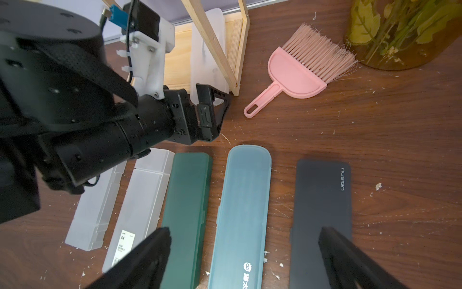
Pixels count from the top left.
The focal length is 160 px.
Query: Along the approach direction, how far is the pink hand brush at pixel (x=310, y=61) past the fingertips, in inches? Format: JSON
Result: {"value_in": 10.6}
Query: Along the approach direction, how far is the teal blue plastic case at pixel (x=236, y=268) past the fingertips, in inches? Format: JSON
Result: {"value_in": 2.7}
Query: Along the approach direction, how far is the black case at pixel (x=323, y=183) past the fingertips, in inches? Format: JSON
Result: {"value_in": 4.5}
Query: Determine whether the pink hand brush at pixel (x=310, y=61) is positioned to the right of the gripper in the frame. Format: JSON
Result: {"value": true}
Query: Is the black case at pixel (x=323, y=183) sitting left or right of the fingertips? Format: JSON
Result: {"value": "right"}
